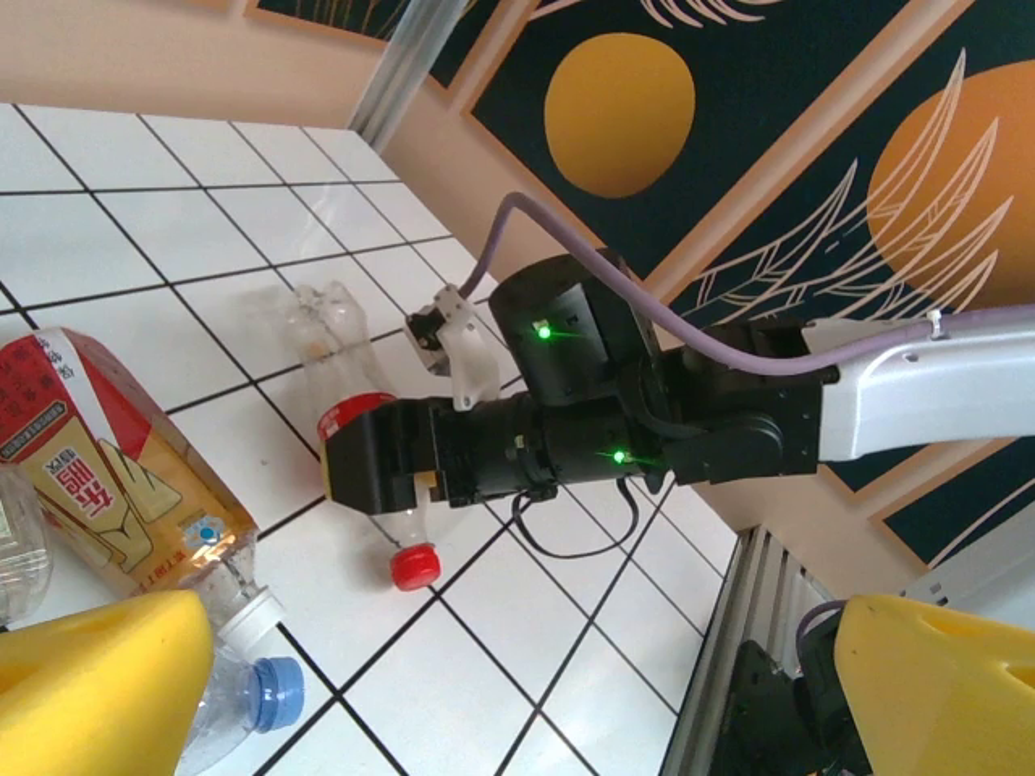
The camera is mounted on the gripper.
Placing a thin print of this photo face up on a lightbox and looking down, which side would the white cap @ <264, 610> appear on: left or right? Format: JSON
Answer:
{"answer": "left"}
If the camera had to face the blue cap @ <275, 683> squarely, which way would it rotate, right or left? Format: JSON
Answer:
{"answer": "left"}
